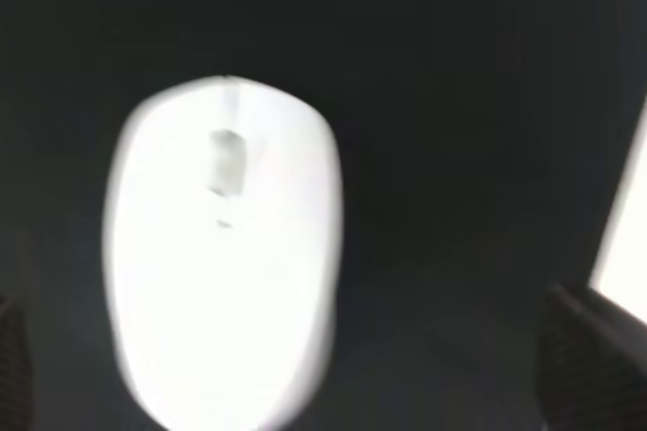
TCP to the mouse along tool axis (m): 0.09
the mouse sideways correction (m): 0.01 left
